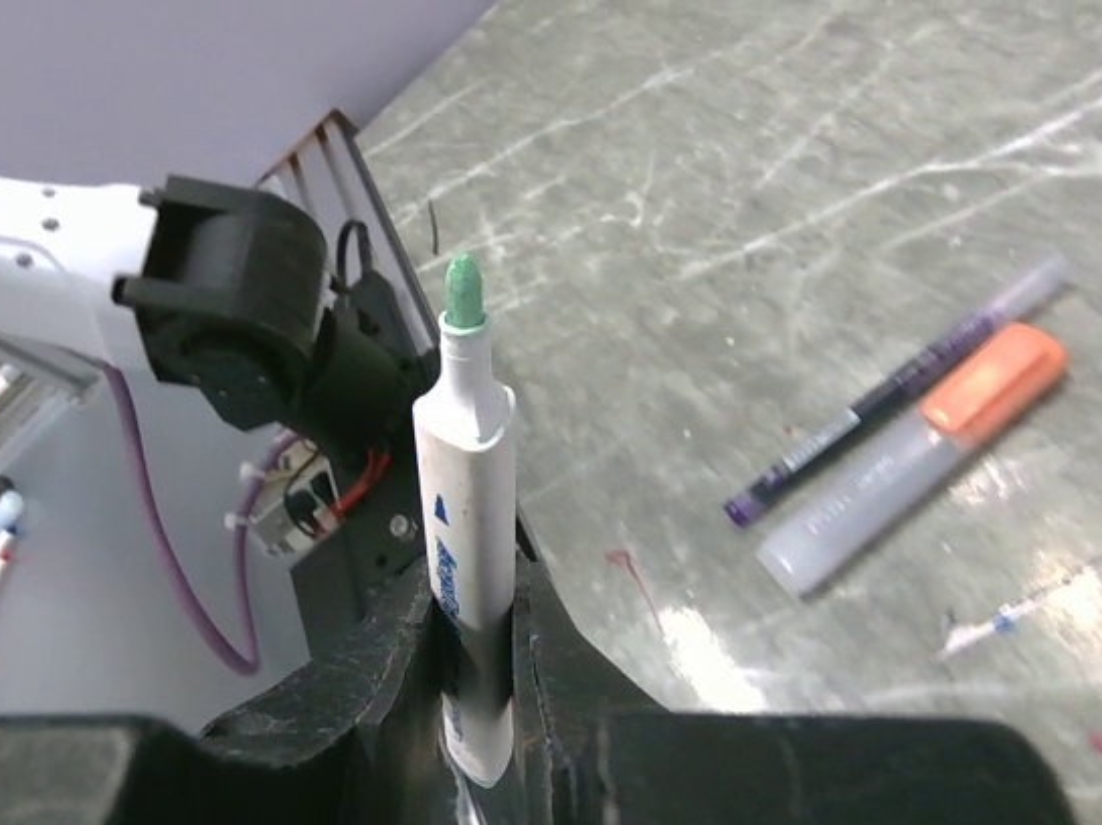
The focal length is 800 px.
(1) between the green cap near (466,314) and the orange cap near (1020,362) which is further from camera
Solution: The orange cap.
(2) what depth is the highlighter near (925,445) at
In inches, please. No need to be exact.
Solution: 10 in.
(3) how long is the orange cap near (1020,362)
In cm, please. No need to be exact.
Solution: 4 cm.
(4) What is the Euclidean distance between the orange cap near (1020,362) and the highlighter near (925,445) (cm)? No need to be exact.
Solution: 4 cm.
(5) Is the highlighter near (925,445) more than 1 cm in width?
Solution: Yes.
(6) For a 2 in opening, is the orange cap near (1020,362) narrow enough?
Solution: Yes.
